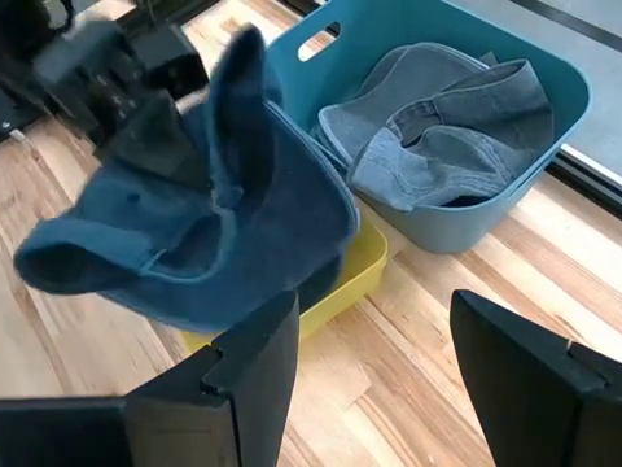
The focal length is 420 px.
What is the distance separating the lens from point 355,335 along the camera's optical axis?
1.279 feet

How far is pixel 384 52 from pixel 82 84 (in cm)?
35.0

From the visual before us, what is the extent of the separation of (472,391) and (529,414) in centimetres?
2.3

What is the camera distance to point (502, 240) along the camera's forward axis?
0.403 metres

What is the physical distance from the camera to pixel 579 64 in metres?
1.569

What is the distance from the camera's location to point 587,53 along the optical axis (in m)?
1.585

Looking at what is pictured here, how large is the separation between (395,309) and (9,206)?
1.651 feet

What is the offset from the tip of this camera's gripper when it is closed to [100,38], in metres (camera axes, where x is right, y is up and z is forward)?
(-0.139, 0.131, 0.140)

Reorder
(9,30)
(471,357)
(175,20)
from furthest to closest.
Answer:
(175,20)
(9,30)
(471,357)

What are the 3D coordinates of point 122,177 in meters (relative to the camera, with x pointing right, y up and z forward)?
(-0.128, 0.038, 0.295)

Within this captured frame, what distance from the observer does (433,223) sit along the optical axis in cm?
33.6

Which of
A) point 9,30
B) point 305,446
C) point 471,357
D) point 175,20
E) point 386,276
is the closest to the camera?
point 471,357

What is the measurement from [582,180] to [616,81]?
1503mm

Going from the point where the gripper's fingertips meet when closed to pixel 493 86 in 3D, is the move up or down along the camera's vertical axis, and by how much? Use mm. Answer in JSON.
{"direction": "up", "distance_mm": 148}

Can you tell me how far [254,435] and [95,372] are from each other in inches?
16.66

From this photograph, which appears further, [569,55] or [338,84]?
[569,55]

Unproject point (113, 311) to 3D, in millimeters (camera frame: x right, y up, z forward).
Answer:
(-207, -83, 455)

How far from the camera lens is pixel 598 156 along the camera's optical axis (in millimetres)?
1357

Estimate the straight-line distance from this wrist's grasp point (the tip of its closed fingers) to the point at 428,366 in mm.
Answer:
287

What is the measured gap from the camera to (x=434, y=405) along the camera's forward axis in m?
0.347

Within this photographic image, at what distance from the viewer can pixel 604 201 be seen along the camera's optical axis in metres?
0.391

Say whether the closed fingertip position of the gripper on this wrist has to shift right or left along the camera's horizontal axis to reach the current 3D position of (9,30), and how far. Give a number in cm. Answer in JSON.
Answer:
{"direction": "left", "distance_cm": 21.1}

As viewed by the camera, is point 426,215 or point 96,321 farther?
point 96,321

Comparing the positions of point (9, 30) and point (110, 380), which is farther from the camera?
point (110, 380)

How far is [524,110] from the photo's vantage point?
0.365 m

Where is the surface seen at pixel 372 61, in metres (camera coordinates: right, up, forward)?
(0.075, 0.208, 0.502)

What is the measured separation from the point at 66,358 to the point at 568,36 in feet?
6.607
